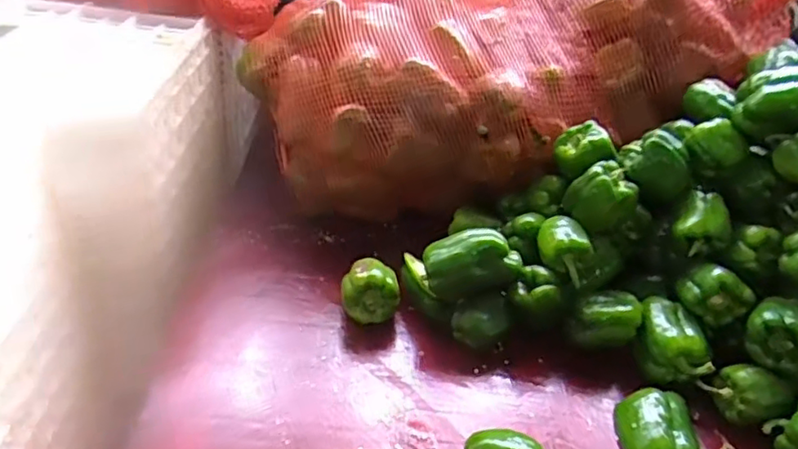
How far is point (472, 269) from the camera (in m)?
0.683
